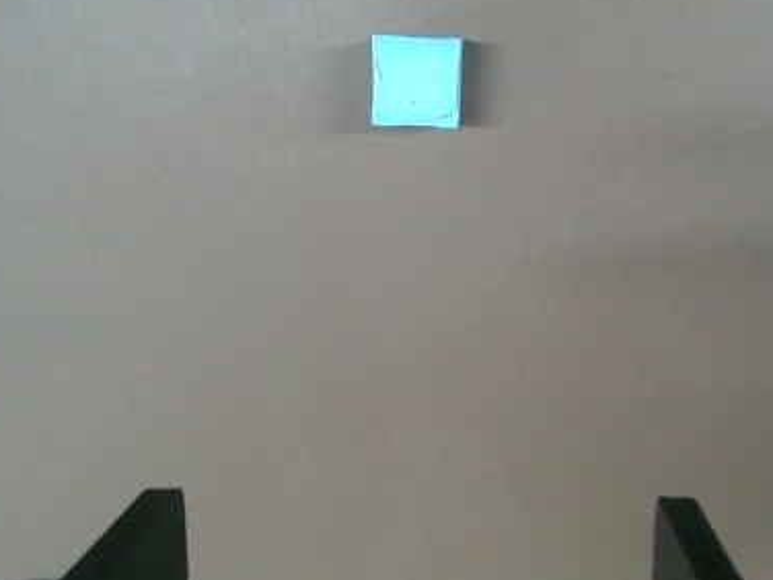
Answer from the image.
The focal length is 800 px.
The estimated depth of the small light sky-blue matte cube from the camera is 54.0 centimeters.
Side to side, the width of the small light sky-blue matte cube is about 5.9 centimeters.
